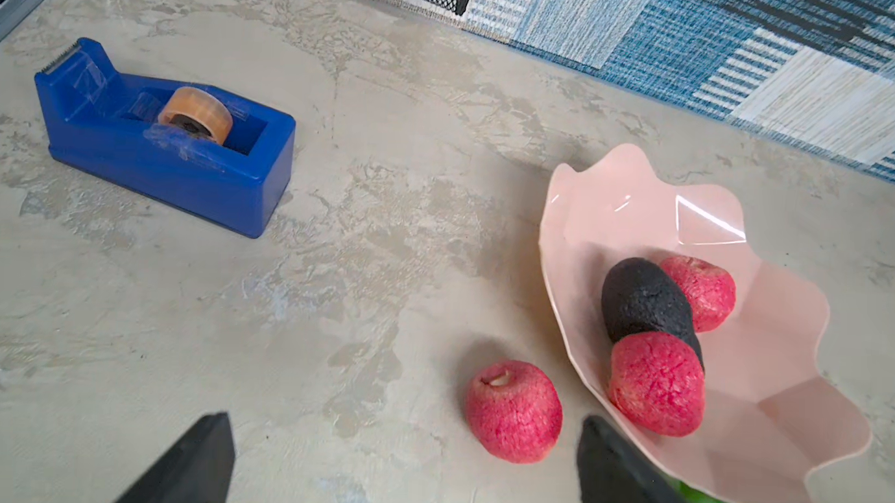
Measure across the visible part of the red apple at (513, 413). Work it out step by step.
Actual size ≈ 5.2 cm
Edges: (474, 433), (556, 392)
Size in pixels = √((556 - 474)² + (433 - 392)²) = 92 px
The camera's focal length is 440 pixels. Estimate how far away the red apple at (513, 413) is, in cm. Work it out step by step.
Distance = focal length · actual size / size in pixels = 440 · 5.2 / 92 = 24.9 cm
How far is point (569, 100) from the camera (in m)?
0.51
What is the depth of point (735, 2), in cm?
51.0
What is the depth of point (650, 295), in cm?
30.5
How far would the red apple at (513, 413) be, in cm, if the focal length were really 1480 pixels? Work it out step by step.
Distance = focal length · actual size / size in pixels = 1480 · 5.2 / 92 = 83.7 cm
